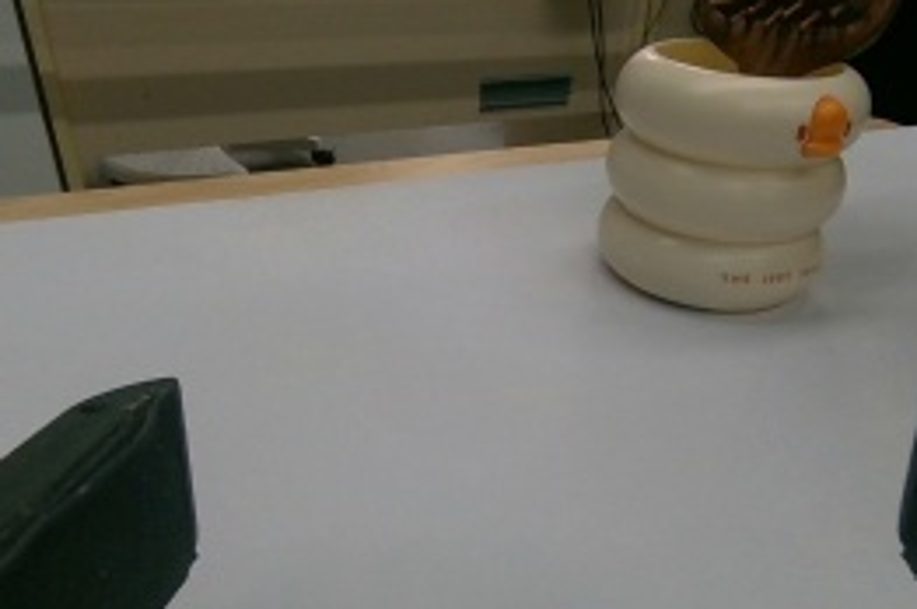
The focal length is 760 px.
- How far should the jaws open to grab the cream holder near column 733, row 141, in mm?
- 96 mm
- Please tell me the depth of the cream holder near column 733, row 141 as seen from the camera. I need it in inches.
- 11.3 in
